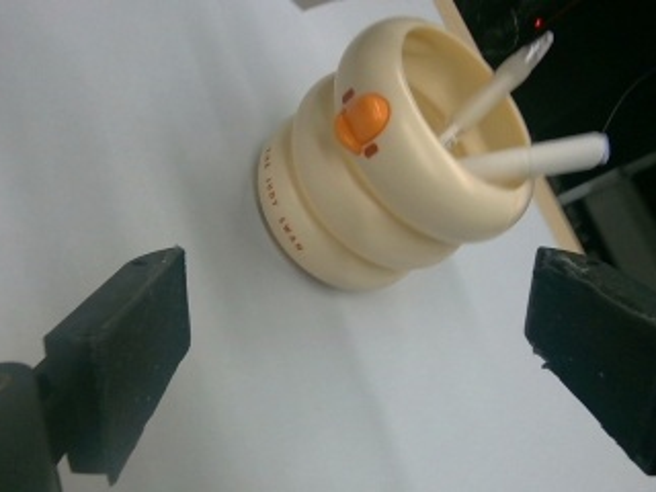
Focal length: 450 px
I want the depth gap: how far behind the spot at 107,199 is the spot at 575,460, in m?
~0.117 m.
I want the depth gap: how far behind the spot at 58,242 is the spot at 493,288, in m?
~0.155 m.
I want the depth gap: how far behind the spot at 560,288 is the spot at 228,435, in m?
~0.096 m.
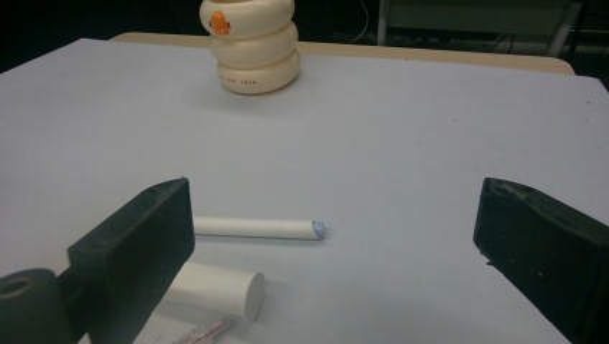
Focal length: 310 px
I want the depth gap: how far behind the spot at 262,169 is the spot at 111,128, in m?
~0.076 m.
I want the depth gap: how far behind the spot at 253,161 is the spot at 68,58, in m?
~0.242 m.
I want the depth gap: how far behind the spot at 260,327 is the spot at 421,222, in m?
~0.040 m.
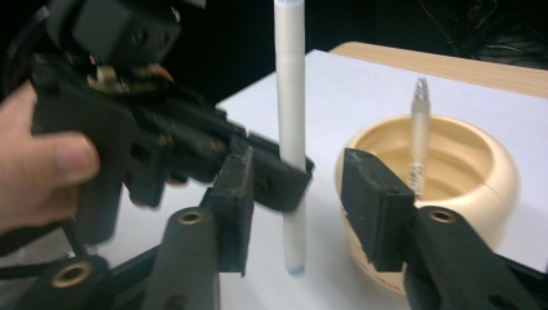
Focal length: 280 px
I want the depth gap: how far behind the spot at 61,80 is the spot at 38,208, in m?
~0.047 m.
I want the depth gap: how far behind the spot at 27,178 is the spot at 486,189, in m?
~0.025 m.
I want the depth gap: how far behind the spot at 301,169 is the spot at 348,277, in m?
~0.092 m.
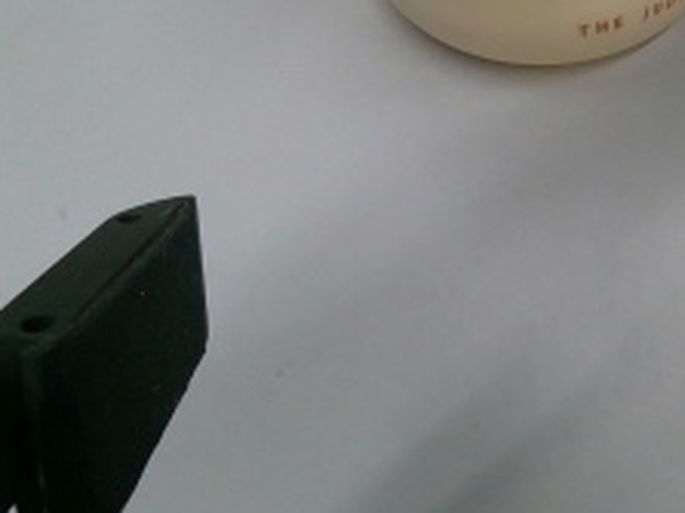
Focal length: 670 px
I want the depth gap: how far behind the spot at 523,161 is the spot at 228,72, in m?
~0.032 m.
